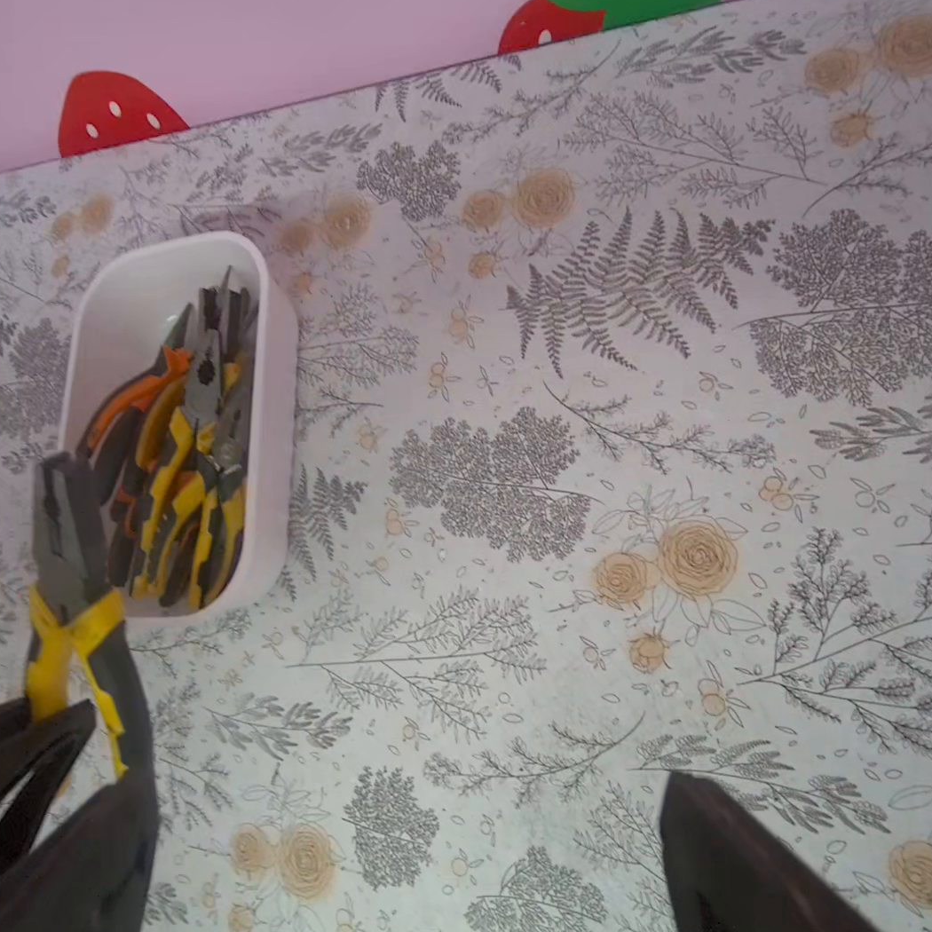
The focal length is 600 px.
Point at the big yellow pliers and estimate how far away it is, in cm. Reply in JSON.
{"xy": [72, 604], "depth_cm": 22.5}
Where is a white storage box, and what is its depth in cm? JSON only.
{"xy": [149, 282], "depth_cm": 45.8}
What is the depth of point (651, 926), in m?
0.32
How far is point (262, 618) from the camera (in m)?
0.43
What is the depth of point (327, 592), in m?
0.41
